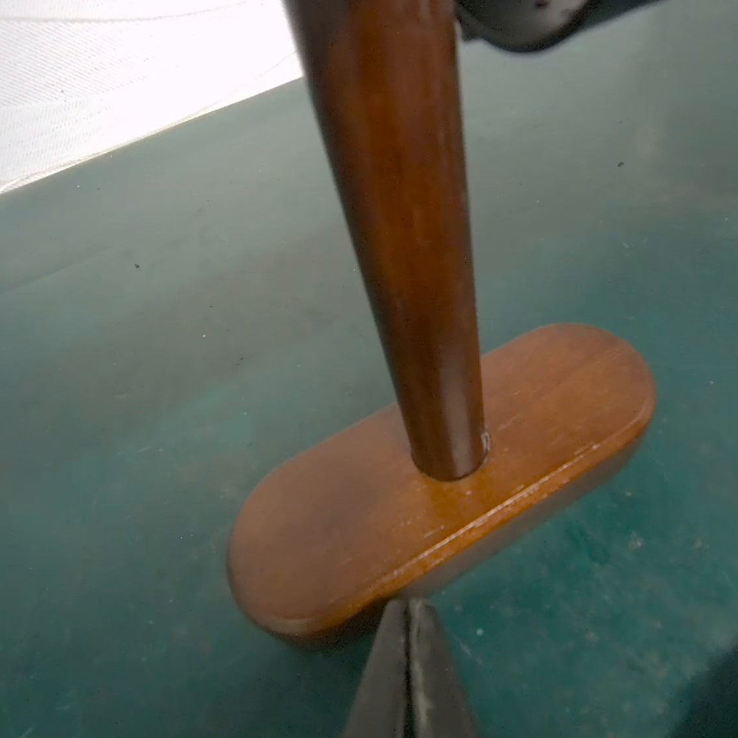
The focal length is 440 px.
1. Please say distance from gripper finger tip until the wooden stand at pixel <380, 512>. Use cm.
approx 2.5 cm
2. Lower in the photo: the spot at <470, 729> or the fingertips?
the spot at <470, 729>
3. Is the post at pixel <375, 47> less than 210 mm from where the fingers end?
yes
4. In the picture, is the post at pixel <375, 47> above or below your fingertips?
above
